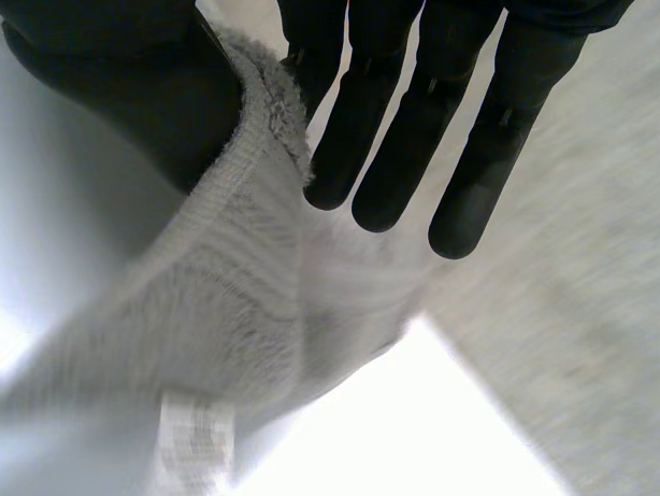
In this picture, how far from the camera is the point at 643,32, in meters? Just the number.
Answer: 0.465
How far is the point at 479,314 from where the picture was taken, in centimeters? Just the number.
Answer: 56.8
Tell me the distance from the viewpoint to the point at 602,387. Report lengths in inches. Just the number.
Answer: 20.0
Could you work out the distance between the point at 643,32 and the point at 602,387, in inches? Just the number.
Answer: 16.0
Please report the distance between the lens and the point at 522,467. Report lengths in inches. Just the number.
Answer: 19.3
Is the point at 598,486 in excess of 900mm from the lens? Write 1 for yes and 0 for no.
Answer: 0
